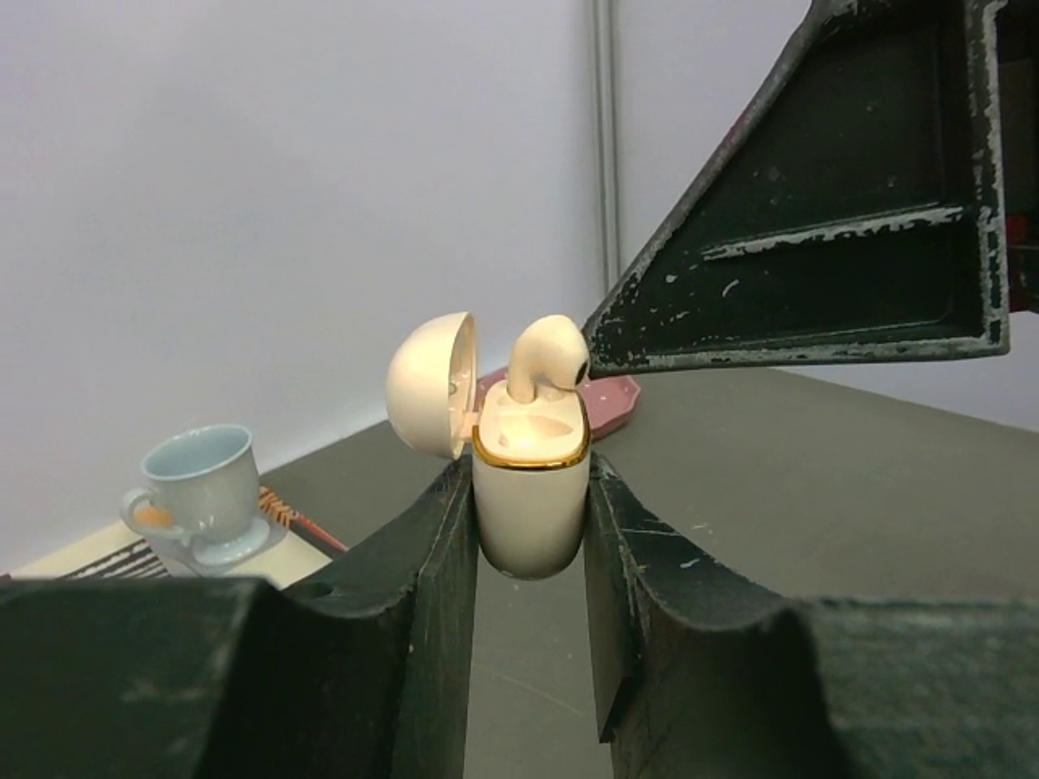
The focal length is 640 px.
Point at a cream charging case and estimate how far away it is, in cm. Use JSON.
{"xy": [531, 447], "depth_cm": 11.3}
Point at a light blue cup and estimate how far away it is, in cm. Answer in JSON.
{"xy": [200, 474], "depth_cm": 48.4}
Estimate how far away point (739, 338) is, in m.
0.133
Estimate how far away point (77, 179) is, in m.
0.524
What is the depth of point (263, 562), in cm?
52.4
